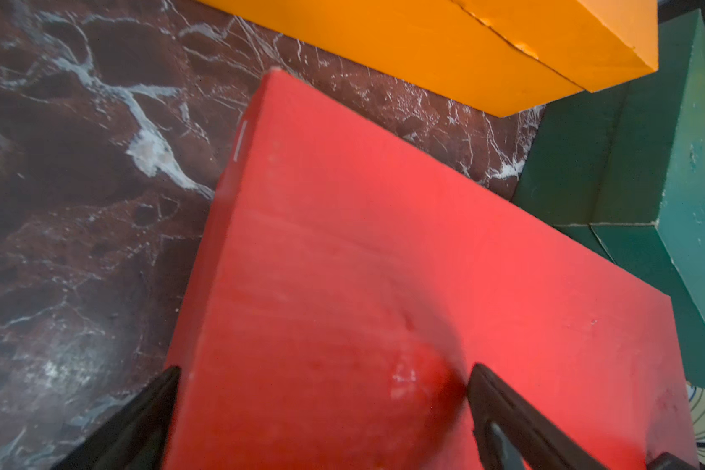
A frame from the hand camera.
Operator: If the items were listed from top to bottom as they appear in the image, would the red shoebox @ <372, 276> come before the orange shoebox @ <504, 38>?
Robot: no
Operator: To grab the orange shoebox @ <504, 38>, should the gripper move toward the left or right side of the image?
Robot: right
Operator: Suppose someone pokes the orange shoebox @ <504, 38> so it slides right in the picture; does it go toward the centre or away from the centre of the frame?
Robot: away from the centre
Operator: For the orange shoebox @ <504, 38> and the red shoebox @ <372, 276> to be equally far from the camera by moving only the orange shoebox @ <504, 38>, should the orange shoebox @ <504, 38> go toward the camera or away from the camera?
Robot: toward the camera
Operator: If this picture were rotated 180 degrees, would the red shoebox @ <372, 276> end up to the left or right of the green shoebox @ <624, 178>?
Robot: right
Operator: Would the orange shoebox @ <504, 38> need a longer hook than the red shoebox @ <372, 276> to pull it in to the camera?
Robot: yes
